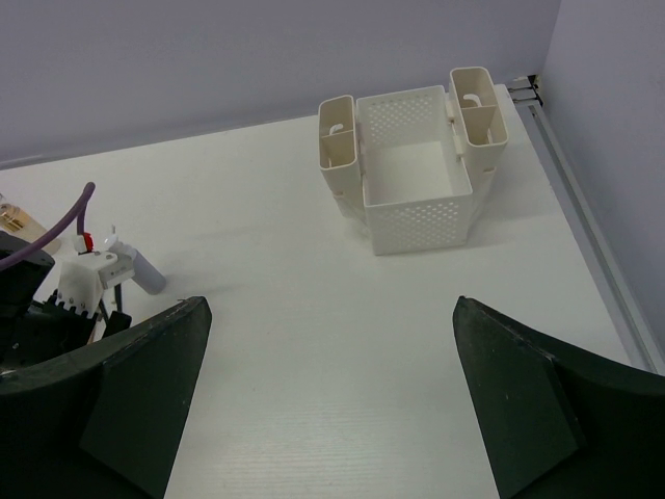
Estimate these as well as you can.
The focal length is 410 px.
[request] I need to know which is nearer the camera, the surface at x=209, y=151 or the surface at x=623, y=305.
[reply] the surface at x=623, y=305
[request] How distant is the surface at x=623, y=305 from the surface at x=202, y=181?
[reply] 0.615 meters
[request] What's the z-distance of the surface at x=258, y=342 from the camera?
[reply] 0.497 meters
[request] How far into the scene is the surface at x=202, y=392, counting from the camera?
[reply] 0.474 meters
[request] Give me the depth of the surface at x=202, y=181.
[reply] 0.681 meters
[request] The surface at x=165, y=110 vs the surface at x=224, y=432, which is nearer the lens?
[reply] the surface at x=224, y=432
